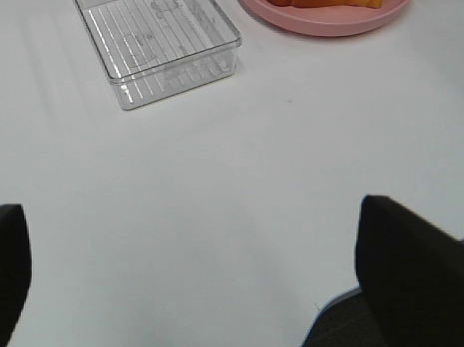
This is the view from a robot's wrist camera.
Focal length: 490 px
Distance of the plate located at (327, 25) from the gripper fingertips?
43.2cm
